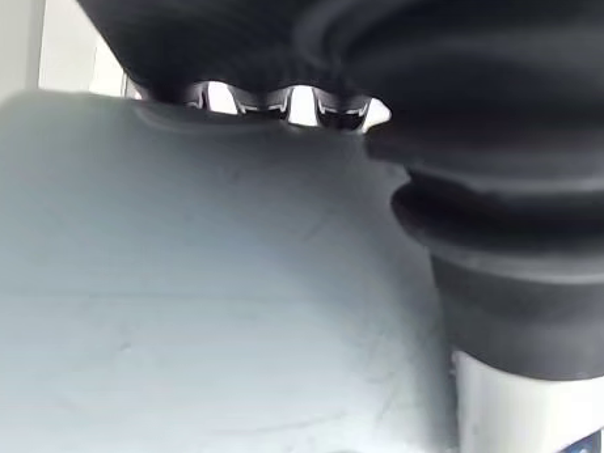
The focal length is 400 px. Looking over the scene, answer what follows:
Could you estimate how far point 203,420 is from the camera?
0.072 metres

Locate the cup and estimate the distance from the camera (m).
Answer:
[185,330], 0.073 m

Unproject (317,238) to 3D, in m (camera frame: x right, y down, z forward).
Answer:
(0.003, 0.002, 0.078)

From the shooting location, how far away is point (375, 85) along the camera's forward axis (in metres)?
0.061

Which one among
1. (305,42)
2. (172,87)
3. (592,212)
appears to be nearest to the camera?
(592,212)

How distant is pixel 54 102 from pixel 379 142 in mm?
71

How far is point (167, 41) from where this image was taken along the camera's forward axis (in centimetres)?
8.4

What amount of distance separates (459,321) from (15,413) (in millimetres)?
76

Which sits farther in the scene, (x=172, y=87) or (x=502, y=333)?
(x=172, y=87)

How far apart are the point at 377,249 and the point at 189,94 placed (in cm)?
6.3

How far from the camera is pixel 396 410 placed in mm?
76

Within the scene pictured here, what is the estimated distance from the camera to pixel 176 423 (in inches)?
2.85

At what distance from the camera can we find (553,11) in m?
0.042

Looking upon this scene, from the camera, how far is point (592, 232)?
4.9cm

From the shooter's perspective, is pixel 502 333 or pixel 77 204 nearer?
pixel 502 333

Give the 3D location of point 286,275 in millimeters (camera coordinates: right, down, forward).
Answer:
(-3, 9, 75)

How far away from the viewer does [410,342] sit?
0.251ft
